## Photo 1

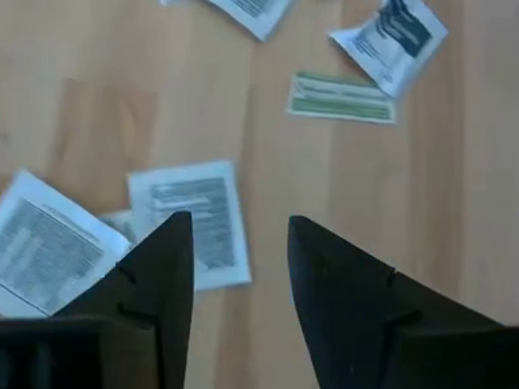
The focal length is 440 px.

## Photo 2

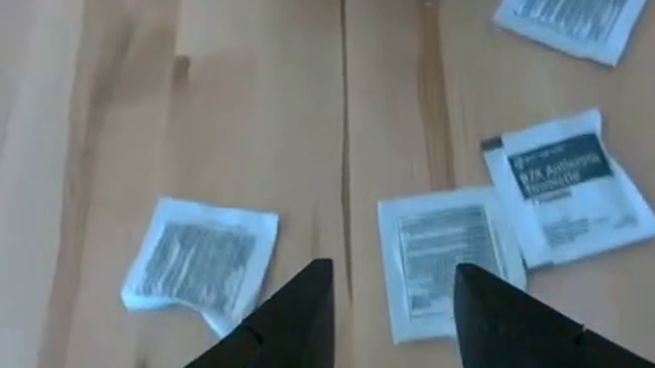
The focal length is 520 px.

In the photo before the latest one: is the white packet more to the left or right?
right
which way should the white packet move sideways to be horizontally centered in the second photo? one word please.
left
